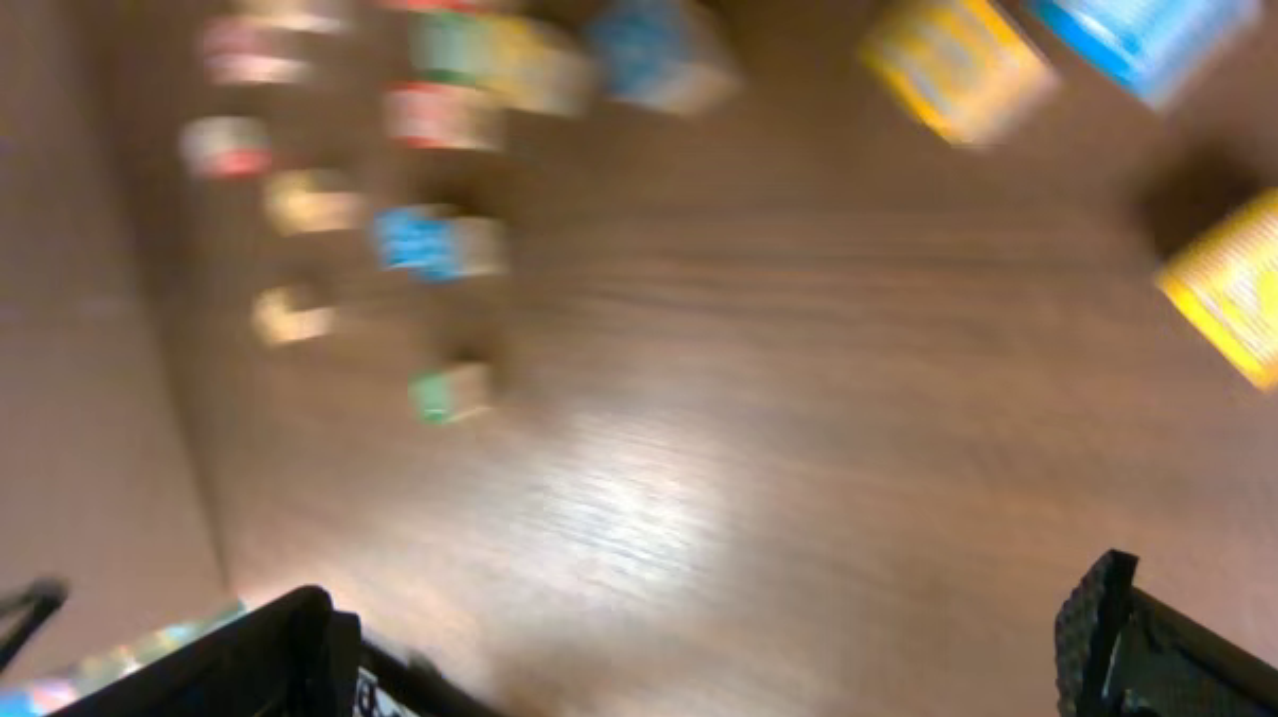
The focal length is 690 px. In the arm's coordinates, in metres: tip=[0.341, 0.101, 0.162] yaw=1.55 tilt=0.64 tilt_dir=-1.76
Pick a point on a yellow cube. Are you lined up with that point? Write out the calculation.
Yellow cube: pixel (1262, 278)
Where the gripper would land if it went straight down: (991, 347)
Offset right in the picture: about 0.062 m
Offset up in the picture: about 0.035 m
Picture right, in the arm's axes = (cos(yaw), sin(yaw)) = (cos(1.55), sin(1.55)) = (0.021, 1.000)
Picture up, in the arm's axes = (-sin(yaw), cos(yaw)) = (-1.000, 0.021)
Move = offset right * picture right + offset up * picture up = 0.062 * (0.021, 1.000) + 0.035 * (-1.000, 0.021) = (-0.034, 0.063) m
New position = tip + move = (0.341, 0.101) + (-0.034, 0.063) = (0.307, 0.164) m
Length of the move = sqrt((-0.034)^2 + 0.063^2) = 0.072 m
Lined up (within 0.02 m)? 0.072 >= 0.02, so no
